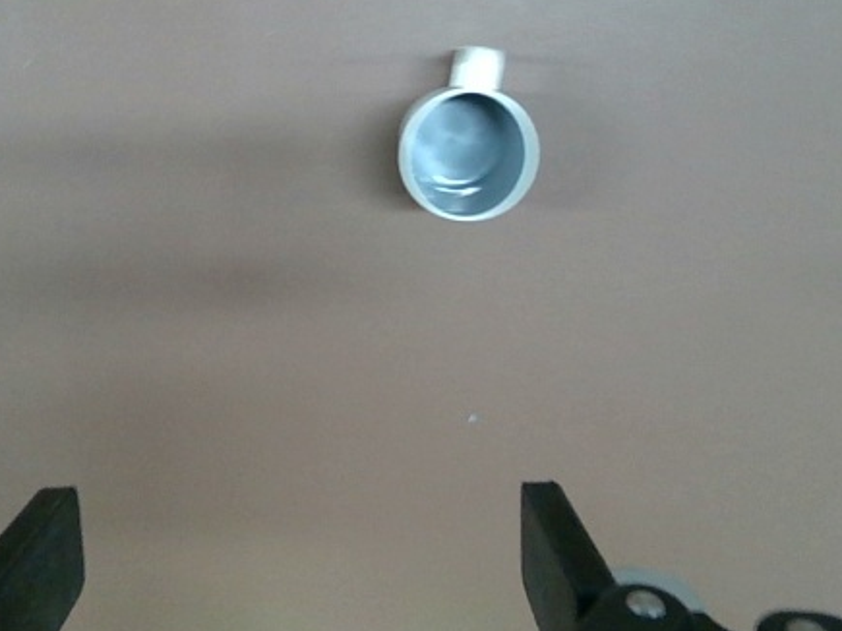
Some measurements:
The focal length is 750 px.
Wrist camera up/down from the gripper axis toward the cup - up
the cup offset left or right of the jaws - right 9.8 centimeters
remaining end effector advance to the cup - 39.6 centimeters
